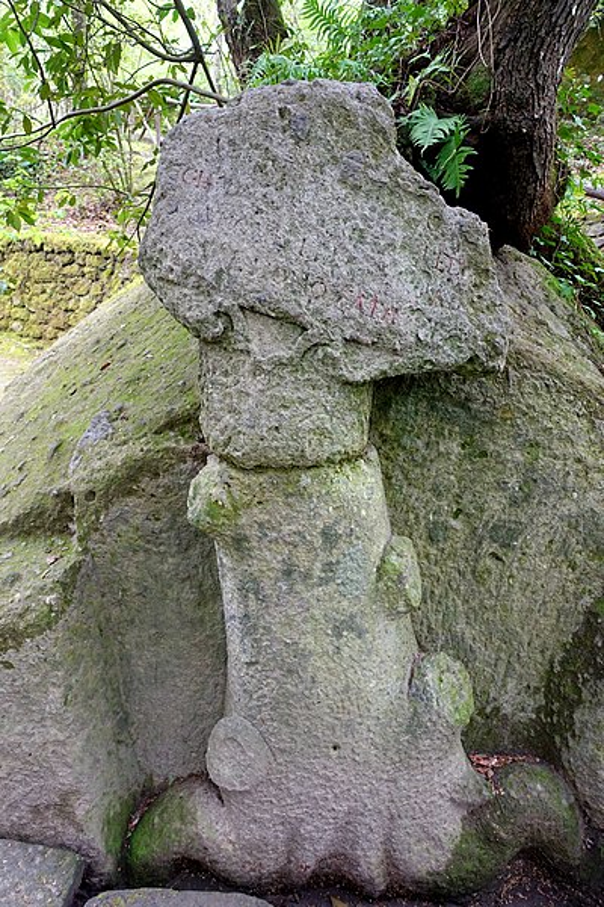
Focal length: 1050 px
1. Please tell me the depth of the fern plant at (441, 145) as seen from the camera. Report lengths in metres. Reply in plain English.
Relative to the camera, the fern plant at (441, 145) sits at a depth of 3.71 meters.
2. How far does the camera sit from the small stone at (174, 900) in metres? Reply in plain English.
From the lens, the small stone at (174, 900) is about 3.37 meters away.
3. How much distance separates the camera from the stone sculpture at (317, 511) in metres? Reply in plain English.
The stone sculpture at (317, 511) sits 3.21 meters from the camera.
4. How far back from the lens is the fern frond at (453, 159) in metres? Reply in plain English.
The distance from the camera to the fern frond at (453, 159) is 3.61 meters.
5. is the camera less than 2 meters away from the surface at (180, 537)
no
